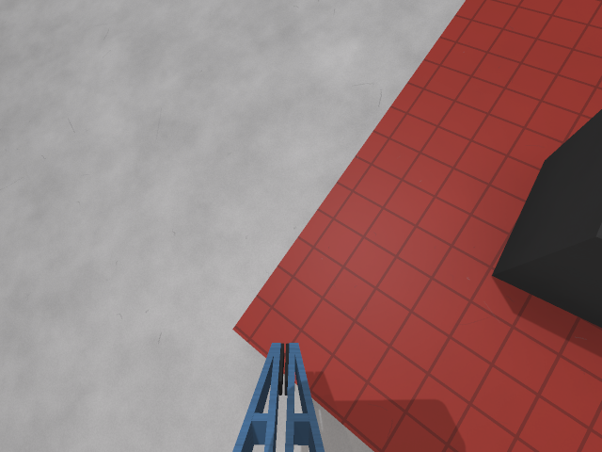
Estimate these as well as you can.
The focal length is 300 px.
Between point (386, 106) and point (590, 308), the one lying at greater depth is point (386, 106).
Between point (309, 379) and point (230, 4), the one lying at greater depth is point (230, 4).
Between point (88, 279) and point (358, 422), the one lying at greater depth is point (88, 279).
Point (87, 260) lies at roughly 8.5 inches from the camera.
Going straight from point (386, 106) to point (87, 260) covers 9.3 inches.
